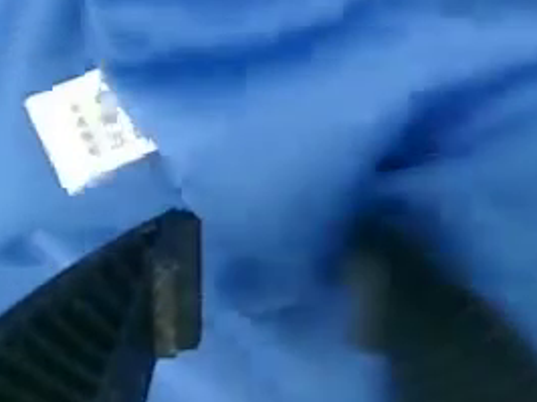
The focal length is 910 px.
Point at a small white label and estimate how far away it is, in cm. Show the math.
Pixel: (87, 128)
Endpoints: (65, 80), (112, 174)
Apparent size = √((112 - 65)² + (174 - 80)²) = 105 px
Actual size ≈ 1.7 cm
Depth = focal length × actual size / apparent size = 910 × 1.7 / 105 = 14.7 cm
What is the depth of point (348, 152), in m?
0.136
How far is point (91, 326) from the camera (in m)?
0.106
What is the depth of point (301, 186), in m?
0.138
